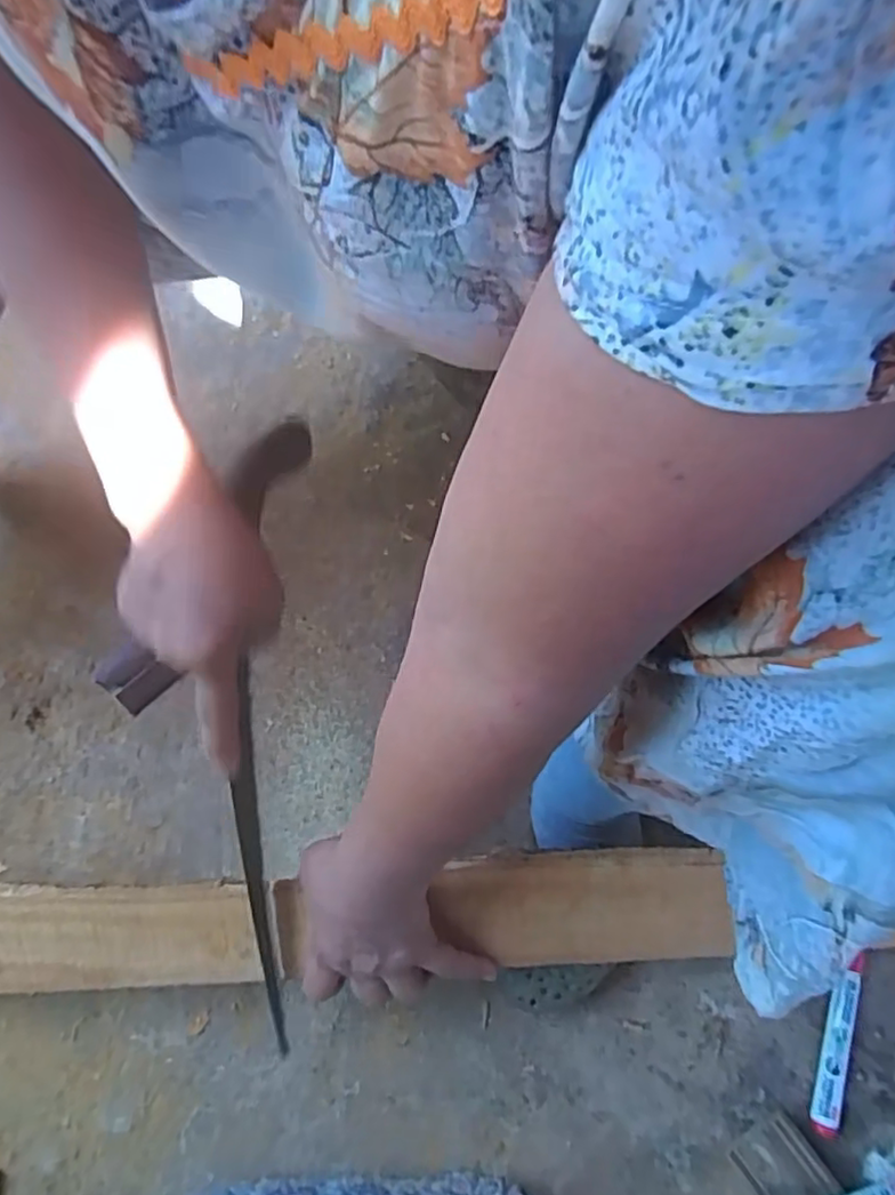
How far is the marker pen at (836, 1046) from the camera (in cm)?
49.4
